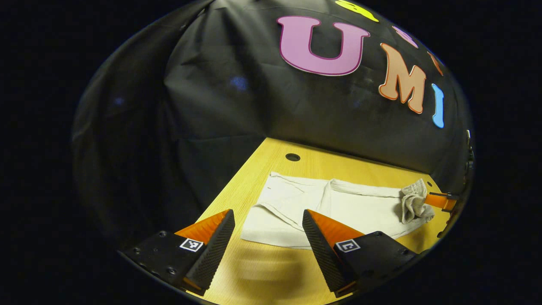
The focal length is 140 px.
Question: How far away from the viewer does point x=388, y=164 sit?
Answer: 489 mm.

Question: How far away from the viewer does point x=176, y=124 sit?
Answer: 457 mm.

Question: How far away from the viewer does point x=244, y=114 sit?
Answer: 513 mm.

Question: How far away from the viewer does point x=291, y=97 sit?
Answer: 459 mm.

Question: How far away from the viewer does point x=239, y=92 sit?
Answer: 462 mm.

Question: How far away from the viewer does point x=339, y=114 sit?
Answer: 444 mm.

